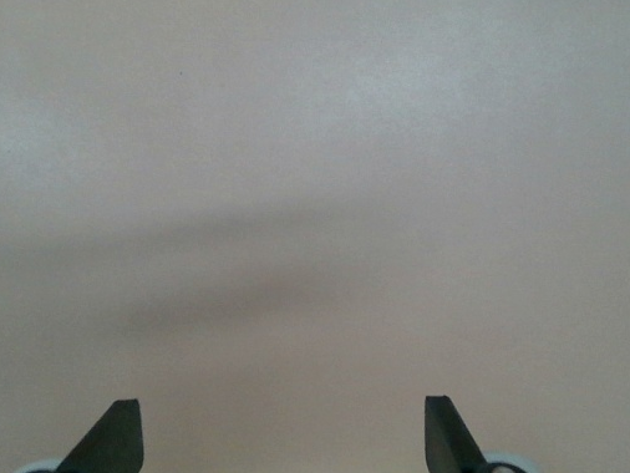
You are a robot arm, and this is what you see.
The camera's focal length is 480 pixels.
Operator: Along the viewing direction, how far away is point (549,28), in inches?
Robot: 22.3 in
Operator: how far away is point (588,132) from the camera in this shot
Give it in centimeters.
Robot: 58.9 cm
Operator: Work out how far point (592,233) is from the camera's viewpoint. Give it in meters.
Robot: 0.614 m
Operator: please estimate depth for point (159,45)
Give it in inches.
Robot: 23.0 in
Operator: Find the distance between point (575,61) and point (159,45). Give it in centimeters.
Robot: 50.6 cm
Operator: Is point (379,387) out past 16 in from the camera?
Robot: yes
